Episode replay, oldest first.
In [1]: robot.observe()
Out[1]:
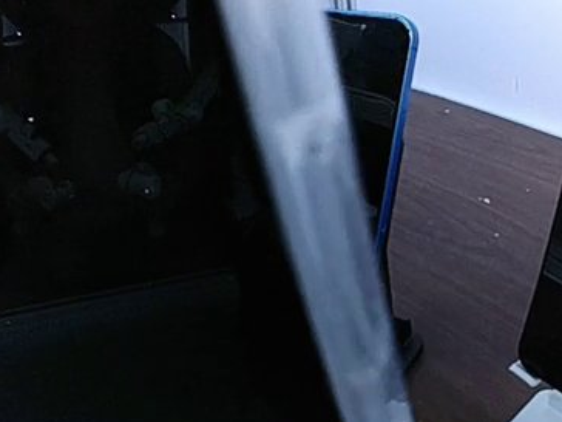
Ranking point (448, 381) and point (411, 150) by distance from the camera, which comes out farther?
point (411, 150)
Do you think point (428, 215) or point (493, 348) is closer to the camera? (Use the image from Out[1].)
point (493, 348)
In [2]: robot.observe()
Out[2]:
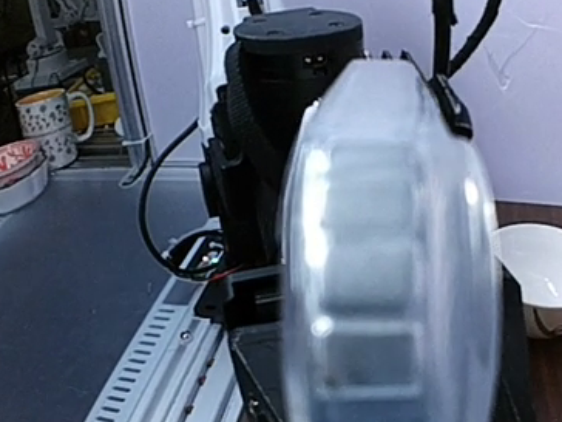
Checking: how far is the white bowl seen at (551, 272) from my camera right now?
around 43.2 centimeters
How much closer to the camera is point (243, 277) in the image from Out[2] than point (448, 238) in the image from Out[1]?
26.7 centimeters
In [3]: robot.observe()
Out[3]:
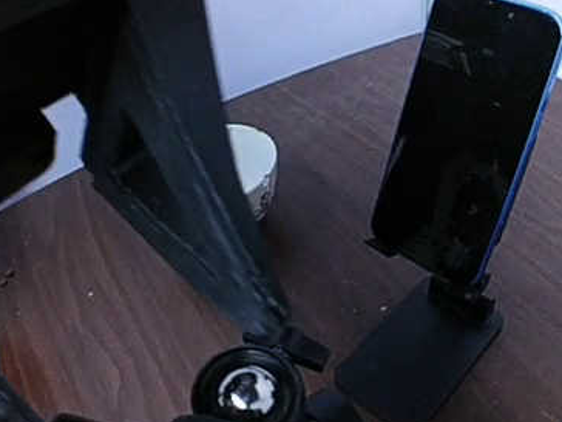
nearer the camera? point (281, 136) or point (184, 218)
point (184, 218)
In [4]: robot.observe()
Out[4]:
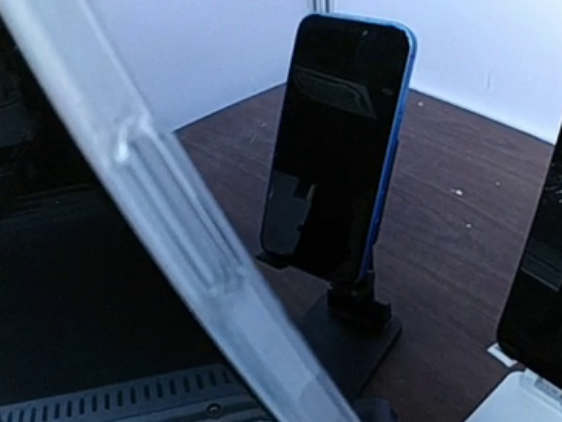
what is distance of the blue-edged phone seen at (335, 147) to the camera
around 28.8 centimeters
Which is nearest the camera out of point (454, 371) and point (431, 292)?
point (454, 371)
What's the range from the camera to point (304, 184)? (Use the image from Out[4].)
around 30.4 centimeters
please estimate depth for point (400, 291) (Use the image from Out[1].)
around 40.1 centimeters
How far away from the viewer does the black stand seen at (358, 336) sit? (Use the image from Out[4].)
around 37.3 centimeters
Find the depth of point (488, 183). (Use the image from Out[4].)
around 52.4 centimeters
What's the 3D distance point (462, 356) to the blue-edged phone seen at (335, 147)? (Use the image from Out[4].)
around 18.3 centimeters
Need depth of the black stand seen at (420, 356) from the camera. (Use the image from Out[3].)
around 32.9 centimeters
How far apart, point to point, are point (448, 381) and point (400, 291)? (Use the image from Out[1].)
around 9.5 centimeters
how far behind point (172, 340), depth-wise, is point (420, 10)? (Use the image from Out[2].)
around 10.9 centimeters
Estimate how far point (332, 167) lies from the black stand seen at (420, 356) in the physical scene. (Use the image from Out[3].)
around 22.9 centimeters
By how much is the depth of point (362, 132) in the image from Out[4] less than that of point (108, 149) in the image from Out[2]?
58.5 centimeters
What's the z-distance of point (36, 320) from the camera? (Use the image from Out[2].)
around 51.0 centimeters
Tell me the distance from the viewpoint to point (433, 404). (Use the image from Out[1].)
around 30.7 centimeters
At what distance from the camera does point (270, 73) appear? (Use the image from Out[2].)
around 20.6 centimeters
